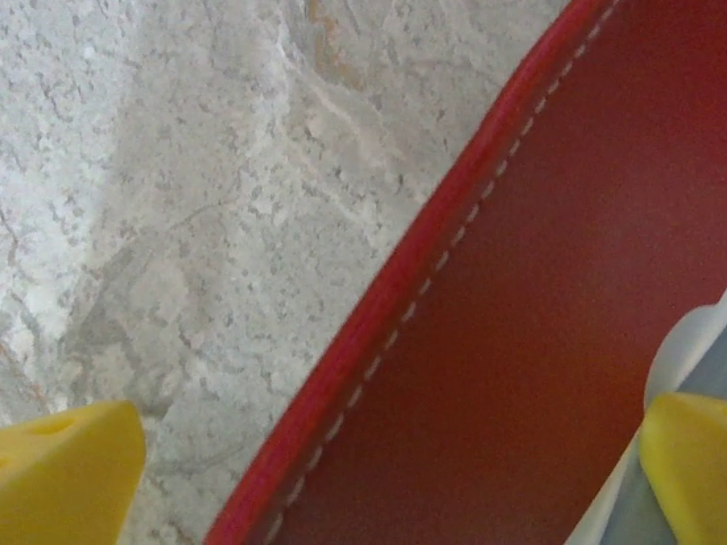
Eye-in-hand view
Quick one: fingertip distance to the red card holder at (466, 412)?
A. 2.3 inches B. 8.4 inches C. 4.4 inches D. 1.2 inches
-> D
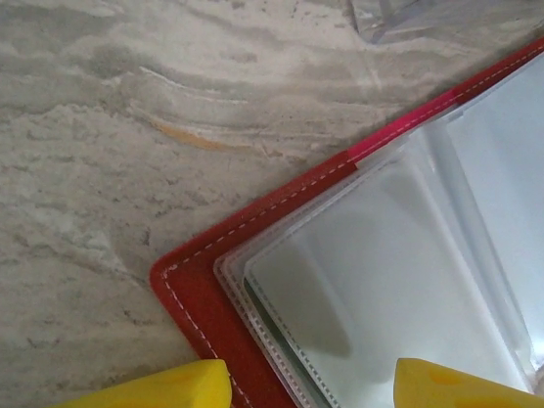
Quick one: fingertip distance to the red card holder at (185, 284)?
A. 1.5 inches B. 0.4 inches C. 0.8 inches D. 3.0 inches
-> A
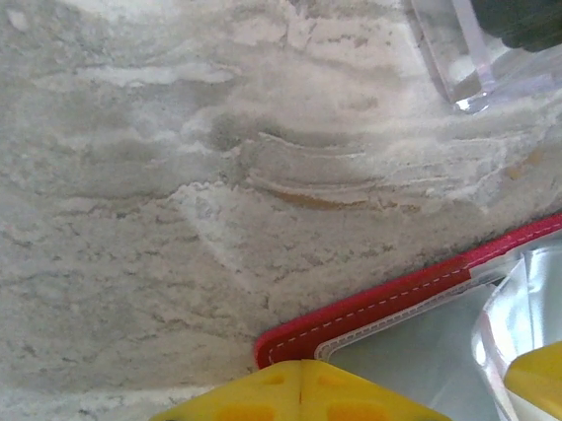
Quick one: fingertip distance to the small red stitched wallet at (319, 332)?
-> 0.5 inches.
